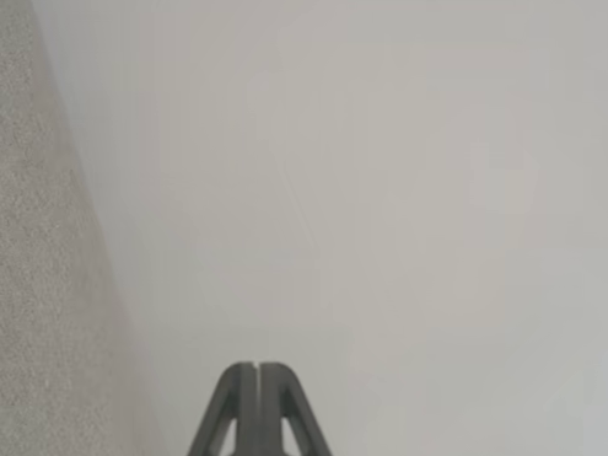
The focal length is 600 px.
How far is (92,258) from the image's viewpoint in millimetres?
377

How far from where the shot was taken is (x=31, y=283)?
0.921 feet

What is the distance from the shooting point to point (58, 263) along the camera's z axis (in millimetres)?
317

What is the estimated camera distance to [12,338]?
10.13 inches

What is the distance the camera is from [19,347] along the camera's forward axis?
26.3cm

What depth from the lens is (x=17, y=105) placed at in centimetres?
30.3
